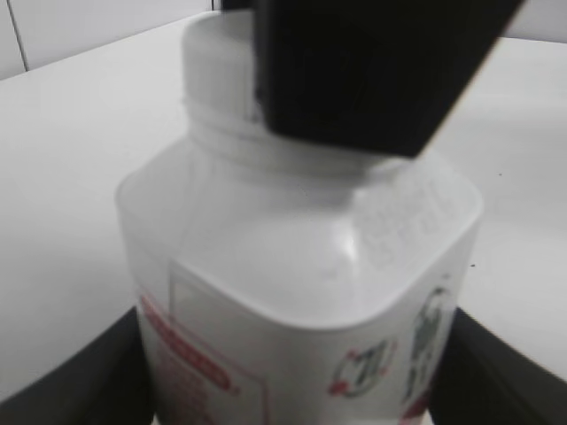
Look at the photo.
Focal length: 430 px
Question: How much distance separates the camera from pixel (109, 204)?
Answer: approx. 30.0cm

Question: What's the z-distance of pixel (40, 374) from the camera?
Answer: approx. 19.6cm

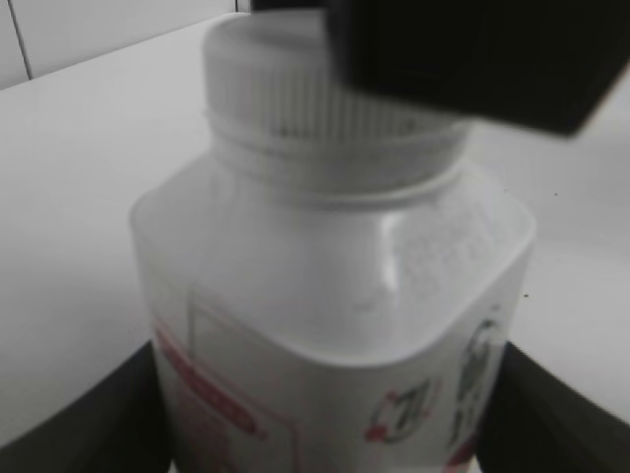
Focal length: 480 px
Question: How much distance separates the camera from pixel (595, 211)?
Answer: approx. 33.2cm

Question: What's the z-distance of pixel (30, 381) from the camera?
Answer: approx. 21.0cm

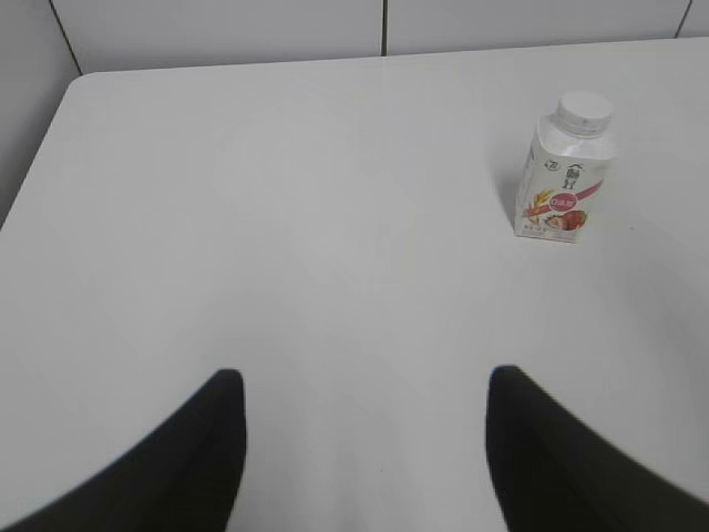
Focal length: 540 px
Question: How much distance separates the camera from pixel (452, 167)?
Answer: approx. 48.1cm

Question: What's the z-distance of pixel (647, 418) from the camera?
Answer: approx. 32.6cm

